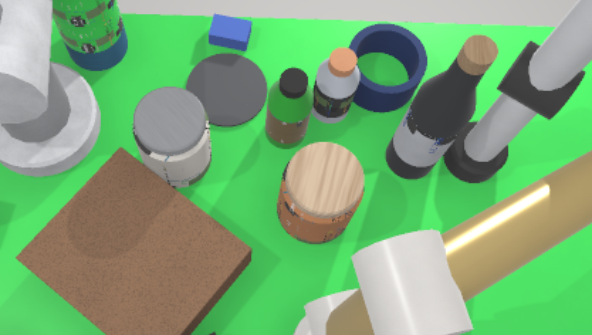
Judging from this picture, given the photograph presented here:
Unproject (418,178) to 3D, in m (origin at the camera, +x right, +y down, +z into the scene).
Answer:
(0.145, 0.014, 0.769)

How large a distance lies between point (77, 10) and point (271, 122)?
0.242 metres

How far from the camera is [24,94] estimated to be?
1.888 feet

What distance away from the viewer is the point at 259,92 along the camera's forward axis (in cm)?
79.3

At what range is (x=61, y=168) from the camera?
0.721m

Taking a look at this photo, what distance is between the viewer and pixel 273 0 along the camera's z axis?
192.9 cm

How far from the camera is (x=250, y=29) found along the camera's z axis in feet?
2.677

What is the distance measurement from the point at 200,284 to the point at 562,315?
16.25 inches

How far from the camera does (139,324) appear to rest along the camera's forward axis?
61.6cm

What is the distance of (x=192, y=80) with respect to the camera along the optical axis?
791 millimetres

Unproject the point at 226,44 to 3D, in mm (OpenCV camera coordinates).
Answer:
(-90, -155, 812)

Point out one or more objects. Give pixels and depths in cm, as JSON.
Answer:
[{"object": "jar", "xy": [320, 192], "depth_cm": 64.1}]

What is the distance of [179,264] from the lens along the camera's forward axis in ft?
2.112
